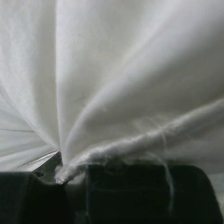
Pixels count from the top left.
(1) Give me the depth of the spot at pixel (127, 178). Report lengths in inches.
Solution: 1.3 in
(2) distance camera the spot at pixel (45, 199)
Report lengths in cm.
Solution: 4.2 cm
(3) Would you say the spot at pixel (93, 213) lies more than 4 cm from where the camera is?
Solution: no
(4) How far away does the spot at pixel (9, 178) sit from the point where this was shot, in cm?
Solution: 3.1 cm
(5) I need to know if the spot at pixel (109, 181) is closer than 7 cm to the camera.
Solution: yes
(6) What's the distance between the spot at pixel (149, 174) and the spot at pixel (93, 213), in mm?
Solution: 11 mm
